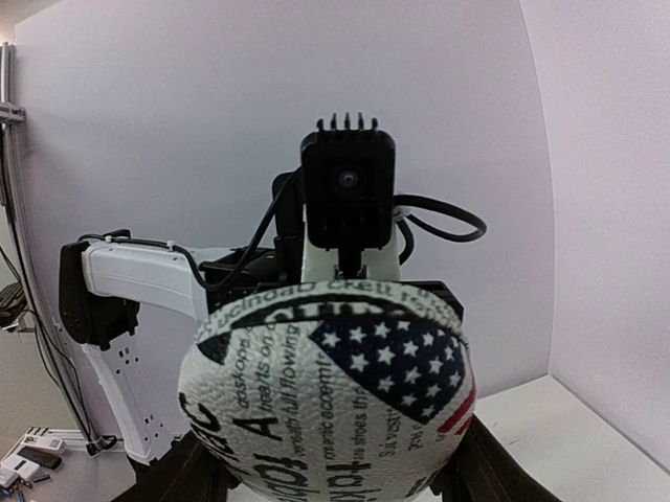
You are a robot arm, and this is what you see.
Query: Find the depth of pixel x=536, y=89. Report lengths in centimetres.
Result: It's about 60.8 centimetres away.
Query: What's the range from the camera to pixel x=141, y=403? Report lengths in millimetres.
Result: Looks like 410 millimetres.
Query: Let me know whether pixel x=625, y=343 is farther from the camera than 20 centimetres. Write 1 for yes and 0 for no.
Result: 1
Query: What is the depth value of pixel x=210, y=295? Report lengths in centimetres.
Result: It's 27.4 centimetres away.
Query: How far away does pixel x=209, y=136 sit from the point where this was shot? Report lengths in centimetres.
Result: Roughly 55.8 centimetres.
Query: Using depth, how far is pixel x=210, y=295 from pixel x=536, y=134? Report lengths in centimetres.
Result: Around 68.5 centimetres.
